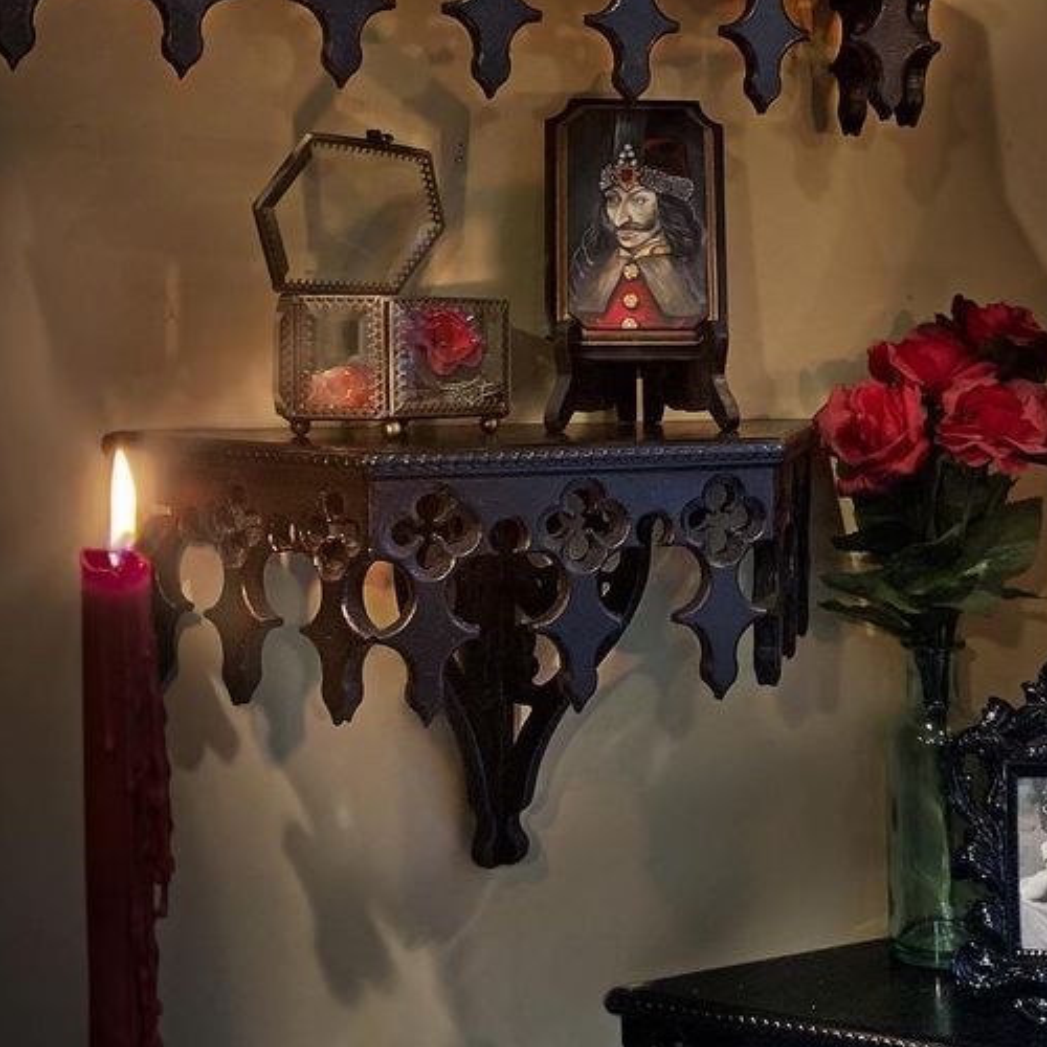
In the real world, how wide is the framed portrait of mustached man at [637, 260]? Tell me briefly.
Something like 0.09 metres.

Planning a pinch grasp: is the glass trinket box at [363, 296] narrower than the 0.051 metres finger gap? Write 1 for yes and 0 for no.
0

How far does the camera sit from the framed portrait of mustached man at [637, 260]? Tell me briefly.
1.38 metres from the camera.

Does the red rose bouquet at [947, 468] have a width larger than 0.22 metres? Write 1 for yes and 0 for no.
0

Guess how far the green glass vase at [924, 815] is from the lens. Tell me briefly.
1.49 metres, roughly.

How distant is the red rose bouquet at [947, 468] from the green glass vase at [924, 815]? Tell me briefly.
Approximately 0.19 metres.

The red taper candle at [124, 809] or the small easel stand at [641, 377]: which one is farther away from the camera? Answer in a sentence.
The farther one is the small easel stand.

